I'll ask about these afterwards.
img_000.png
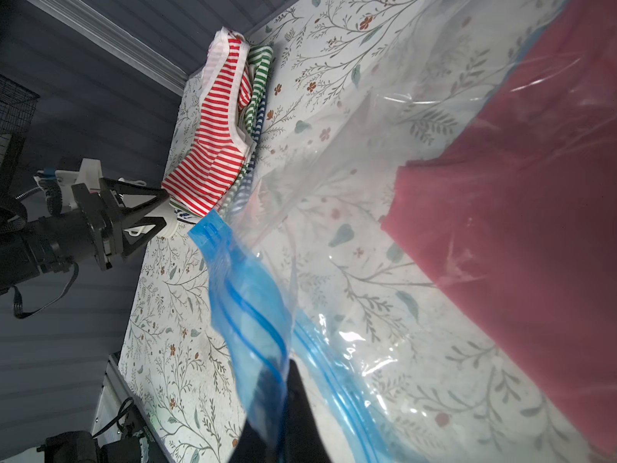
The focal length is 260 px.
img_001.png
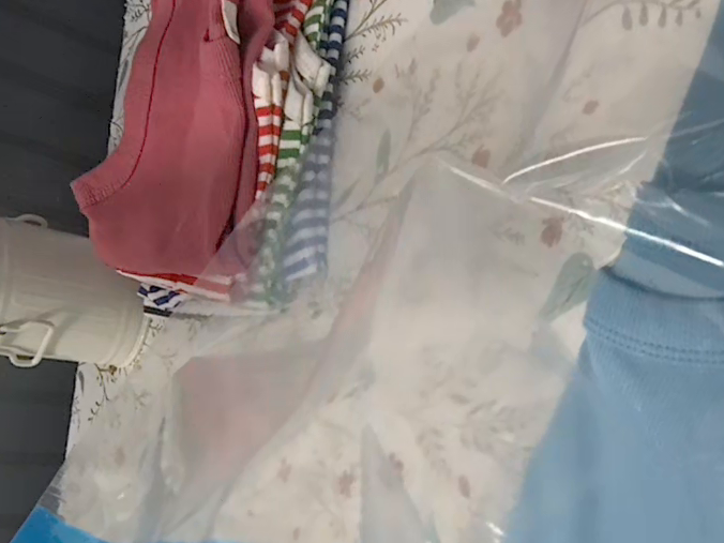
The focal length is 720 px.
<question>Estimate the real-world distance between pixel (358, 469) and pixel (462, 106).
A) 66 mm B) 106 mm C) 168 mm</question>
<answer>C</answer>
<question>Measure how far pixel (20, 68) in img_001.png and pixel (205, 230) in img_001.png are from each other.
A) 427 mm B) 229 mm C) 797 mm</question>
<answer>A</answer>
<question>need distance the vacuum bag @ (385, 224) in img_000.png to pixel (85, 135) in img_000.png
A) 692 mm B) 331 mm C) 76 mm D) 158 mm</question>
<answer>A</answer>
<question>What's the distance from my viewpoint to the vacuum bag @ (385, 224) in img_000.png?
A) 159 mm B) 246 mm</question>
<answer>B</answer>
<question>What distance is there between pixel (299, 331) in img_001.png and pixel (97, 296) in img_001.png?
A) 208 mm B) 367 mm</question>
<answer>A</answer>
